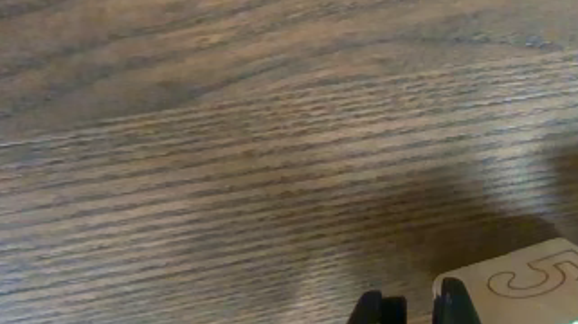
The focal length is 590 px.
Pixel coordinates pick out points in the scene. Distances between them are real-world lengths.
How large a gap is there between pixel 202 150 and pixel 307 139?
1.9cm

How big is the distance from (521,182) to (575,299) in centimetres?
3.0

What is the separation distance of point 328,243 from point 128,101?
4.5 cm

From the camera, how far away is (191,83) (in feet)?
0.363

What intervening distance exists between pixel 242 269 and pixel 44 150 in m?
0.041

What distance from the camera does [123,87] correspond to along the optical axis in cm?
11.1

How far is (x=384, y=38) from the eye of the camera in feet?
0.360

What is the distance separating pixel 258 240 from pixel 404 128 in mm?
35

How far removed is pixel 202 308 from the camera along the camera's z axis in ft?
0.387

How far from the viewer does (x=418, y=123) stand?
0.113 metres

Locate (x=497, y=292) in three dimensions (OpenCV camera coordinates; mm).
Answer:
(38, 24, 103)

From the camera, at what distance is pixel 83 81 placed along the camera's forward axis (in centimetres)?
11.1

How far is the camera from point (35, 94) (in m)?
0.111

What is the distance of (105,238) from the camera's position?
0.379 feet

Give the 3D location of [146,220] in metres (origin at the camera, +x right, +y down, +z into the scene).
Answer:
(-0.025, 0.010, 0.115)

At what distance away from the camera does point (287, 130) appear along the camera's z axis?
0.369 ft

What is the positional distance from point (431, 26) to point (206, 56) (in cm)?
4.3

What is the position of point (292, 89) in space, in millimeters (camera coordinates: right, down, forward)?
(1, -14, 111)
